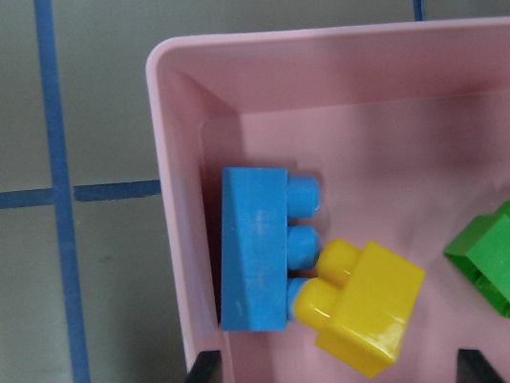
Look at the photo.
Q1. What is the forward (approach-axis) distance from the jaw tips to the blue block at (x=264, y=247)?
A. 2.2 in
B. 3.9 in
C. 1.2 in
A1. B.

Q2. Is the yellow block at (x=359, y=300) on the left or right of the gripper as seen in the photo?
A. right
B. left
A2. A.

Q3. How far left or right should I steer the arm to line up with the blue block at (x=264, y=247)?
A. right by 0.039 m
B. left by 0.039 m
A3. B.

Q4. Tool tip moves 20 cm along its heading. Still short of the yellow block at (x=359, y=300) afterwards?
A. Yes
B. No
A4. B.

